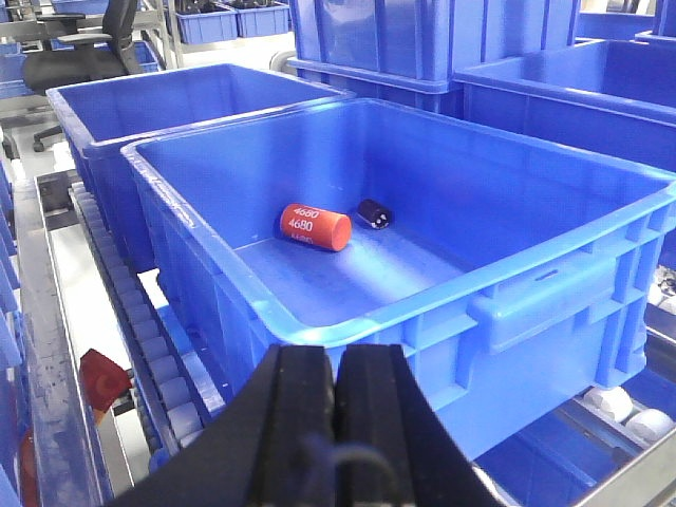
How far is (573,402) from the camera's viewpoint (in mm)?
419

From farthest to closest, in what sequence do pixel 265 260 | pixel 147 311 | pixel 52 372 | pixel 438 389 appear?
1. pixel 265 260
2. pixel 147 311
3. pixel 52 372
4. pixel 438 389

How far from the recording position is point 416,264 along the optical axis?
589 mm

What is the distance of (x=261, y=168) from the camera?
628mm

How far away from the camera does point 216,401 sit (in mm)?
433

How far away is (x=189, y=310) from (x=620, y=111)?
18.96 inches

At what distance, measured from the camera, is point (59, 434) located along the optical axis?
0.39 m

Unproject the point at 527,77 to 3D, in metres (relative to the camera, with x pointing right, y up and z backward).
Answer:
(0.314, 0.234, -0.811)

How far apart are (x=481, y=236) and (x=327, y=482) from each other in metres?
0.51

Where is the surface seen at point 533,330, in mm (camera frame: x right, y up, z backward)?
(118, -57, -296)

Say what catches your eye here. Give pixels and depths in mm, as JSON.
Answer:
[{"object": "blue bin", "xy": [549, 281], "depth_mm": 300}]

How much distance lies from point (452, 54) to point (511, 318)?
547 mm

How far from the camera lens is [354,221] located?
69.1 cm

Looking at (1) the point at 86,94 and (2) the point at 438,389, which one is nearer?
(2) the point at 438,389

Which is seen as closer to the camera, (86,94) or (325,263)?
(325,263)

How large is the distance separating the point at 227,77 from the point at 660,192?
2.689ft

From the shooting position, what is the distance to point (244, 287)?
0.902 feet

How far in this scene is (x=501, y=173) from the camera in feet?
1.68
